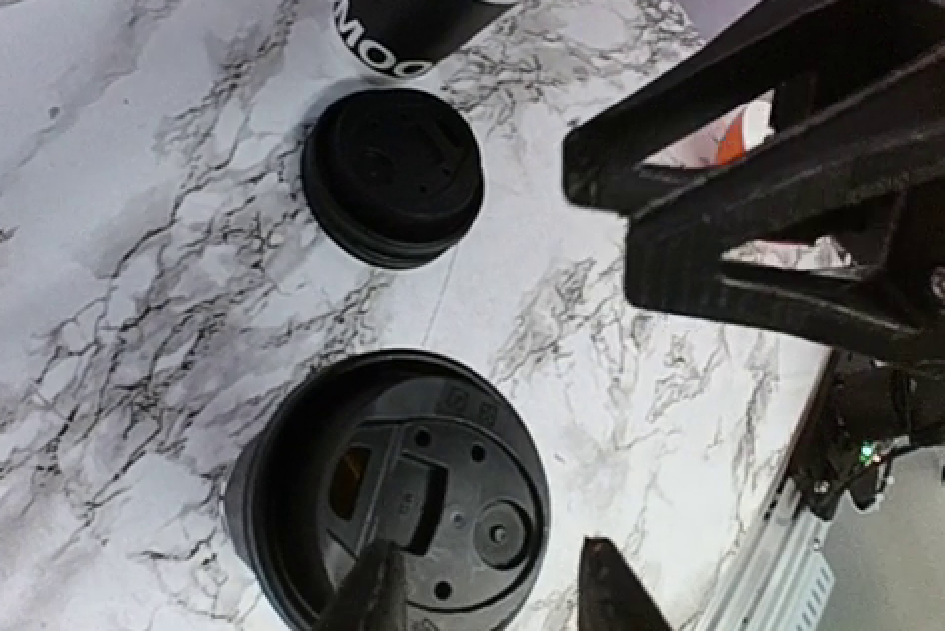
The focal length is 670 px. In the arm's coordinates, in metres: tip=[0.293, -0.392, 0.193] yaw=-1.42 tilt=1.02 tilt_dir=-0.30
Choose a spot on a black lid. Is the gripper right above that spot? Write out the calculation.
Black lid: at (394, 180)
Spot straight below the gripper: (223, 527)
Offset right in the picture ≈ 0.055 m
Offset up in the picture ≈ 0.153 m
Picture right, in the arm's axes = (cos(yaw), sin(yaw)) = (cos(-1.42), sin(-1.42)) = (0.150, -0.989)
Picture up, in the arm's axes = (-sin(yaw), cos(yaw)) = (0.989, 0.150)
Move = offset right · picture right + offset up · picture up = 0.055 · (0.150, -0.989) + 0.153 · (0.989, 0.150) = (0.160, -0.031) m
Target = tip + move = (0.293, -0.392) + (0.160, -0.031) = (0.453, -0.423) m
Distance to move = √(0.160² + (-0.031)²) = 0.163 m
Lined up (within 0.02 m)? 0.163 ≥ 0.02, so no
